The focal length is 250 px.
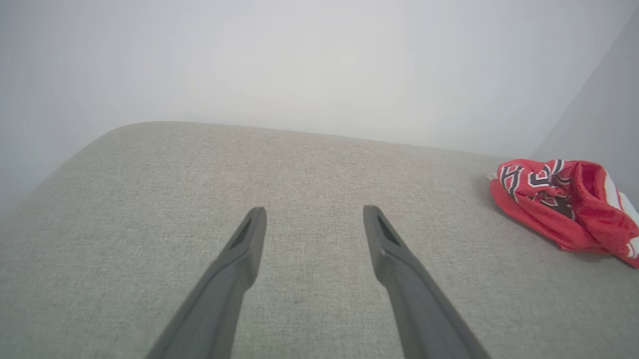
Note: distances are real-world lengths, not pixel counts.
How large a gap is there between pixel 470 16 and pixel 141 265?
0.65 metres

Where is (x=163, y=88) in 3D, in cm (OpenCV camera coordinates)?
(-32.6, -17.9, 51.6)

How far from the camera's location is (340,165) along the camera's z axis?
34.8 centimetres

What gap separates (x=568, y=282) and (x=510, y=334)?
0.363 feet

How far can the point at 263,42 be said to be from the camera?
477 mm

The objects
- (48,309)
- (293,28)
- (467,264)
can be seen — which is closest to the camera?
(48,309)

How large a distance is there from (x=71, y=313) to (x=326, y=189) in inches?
9.67

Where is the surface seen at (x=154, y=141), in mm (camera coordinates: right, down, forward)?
(-243, -46, 363)

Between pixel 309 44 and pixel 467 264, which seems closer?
pixel 467 264

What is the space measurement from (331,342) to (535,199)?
27.9cm

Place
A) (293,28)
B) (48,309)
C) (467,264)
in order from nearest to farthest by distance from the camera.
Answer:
(48,309)
(467,264)
(293,28)

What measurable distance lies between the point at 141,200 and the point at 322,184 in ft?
0.66

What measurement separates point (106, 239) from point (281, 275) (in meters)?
0.17

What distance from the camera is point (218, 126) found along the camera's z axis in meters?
0.43

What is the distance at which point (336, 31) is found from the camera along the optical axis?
0.47 metres

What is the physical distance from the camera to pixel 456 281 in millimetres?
221

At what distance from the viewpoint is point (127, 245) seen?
21.7 cm

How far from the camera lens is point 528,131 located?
65.0 cm

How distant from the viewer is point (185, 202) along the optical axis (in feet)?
0.86

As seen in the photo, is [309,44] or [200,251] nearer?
[200,251]

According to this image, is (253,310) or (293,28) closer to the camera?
(253,310)

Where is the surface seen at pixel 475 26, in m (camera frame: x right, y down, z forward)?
(0.318, -0.295, 0.479)

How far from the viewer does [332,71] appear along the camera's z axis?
1.698ft
